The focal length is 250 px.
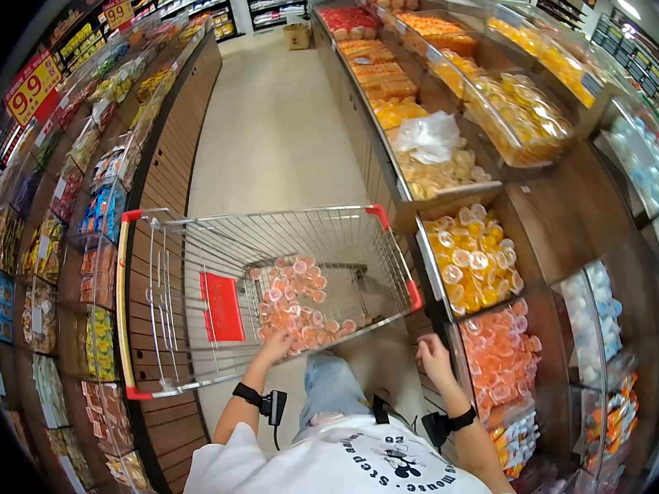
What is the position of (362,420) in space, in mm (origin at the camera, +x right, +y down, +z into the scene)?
(56, 328, 393)

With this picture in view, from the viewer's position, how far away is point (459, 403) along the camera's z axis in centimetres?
34.4

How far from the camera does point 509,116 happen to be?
47.8 cm

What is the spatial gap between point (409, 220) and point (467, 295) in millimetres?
260

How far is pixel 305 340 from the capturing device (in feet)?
2.834

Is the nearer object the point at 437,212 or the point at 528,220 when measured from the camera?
the point at 528,220

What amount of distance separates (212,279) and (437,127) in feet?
2.827

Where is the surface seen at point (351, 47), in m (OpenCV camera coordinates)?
(0.097, -1.109, 1.081)

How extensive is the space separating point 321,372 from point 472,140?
976 mm

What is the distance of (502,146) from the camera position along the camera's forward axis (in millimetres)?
535

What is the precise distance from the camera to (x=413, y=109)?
0.921 m

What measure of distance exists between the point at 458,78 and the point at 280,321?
3.433 ft

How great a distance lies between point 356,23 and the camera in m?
1.066

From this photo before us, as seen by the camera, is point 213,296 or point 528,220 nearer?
point 528,220

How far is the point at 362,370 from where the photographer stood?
129.8cm

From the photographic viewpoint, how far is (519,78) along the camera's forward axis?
0.492m

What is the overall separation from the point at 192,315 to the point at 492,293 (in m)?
1.559

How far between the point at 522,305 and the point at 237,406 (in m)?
0.776

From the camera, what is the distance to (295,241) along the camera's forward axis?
0.922m

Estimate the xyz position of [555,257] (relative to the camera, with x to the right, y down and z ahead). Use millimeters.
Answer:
(621, 35, 494)
